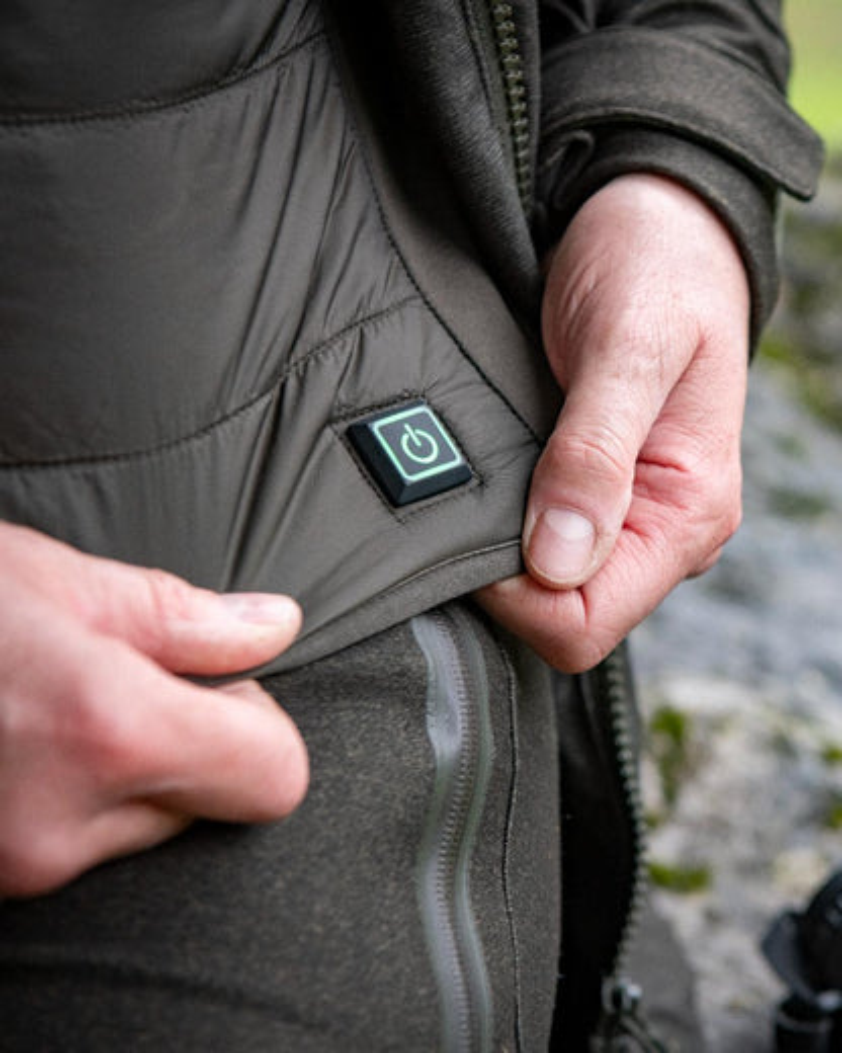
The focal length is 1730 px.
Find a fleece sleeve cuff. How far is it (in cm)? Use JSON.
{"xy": [670, 138], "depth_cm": 55.7}
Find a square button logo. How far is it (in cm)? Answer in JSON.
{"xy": [409, 452], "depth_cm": 46.9}
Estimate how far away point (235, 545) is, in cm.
44.2
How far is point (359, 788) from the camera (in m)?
0.437
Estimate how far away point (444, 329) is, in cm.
50.0
